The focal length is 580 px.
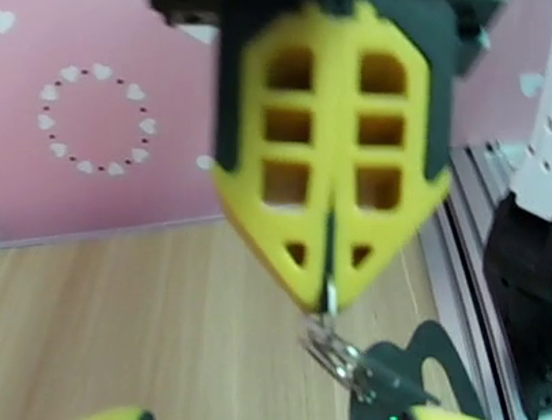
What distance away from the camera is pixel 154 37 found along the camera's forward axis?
67.2 centimetres

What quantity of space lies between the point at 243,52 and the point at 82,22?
0.629 metres

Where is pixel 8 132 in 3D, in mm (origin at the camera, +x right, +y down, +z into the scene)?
(-390, -105, 764)

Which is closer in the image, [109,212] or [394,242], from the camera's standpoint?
[394,242]

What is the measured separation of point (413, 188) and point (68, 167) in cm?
75.0

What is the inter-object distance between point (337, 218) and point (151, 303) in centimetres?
54.4

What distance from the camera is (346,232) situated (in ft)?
0.396

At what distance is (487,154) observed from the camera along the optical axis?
0.719 meters

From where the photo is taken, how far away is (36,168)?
798 millimetres

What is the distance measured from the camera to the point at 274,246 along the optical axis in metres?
0.121

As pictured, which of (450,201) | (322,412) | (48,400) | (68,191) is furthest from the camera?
(68,191)

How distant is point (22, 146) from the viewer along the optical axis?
776 mm

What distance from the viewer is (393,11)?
11.6cm

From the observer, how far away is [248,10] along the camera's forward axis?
117 mm

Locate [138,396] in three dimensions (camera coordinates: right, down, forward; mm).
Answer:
(-133, 184, 530)

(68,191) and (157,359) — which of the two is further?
(68,191)

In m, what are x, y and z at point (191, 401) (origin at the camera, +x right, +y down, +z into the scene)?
(-0.078, 0.181, 0.514)

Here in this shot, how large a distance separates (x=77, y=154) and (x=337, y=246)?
0.726 meters

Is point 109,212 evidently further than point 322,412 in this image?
Yes

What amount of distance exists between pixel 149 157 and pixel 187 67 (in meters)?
0.147

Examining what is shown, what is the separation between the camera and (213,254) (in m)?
0.677

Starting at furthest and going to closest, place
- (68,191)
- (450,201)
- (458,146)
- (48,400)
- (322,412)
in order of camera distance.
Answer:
(68,191) > (458,146) > (450,201) > (48,400) > (322,412)

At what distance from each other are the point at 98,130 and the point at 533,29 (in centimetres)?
59.1
